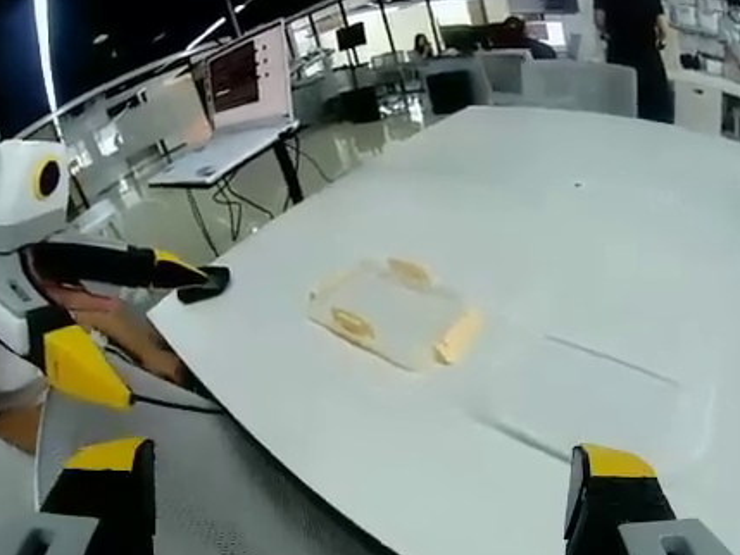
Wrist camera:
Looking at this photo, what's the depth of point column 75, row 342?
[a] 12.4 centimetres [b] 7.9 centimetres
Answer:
[a] 12.4 centimetres
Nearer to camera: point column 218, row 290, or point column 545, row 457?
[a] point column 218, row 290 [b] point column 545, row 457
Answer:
[b] point column 545, row 457
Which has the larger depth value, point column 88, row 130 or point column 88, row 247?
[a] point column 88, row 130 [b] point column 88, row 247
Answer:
[a] point column 88, row 130
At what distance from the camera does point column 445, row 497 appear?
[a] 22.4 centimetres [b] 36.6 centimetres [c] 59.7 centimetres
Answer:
[a] 22.4 centimetres
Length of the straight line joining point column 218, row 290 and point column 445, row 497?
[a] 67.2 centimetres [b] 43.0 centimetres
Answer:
[b] 43.0 centimetres
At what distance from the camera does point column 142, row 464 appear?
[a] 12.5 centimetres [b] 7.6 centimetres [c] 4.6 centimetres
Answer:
[b] 7.6 centimetres
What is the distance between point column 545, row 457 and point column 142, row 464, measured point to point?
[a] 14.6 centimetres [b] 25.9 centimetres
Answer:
[b] 25.9 centimetres
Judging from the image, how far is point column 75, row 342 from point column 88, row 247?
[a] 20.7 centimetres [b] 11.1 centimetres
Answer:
[b] 11.1 centimetres
